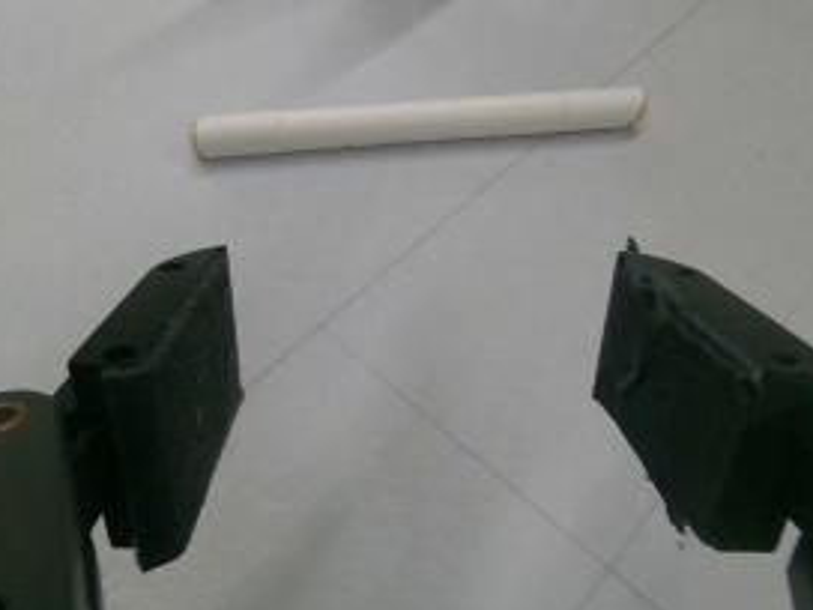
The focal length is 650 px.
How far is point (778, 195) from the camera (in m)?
0.203
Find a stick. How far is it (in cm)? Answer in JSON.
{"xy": [419, 124], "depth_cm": 20.3}
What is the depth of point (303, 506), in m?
0.150
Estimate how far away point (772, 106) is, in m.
0.225
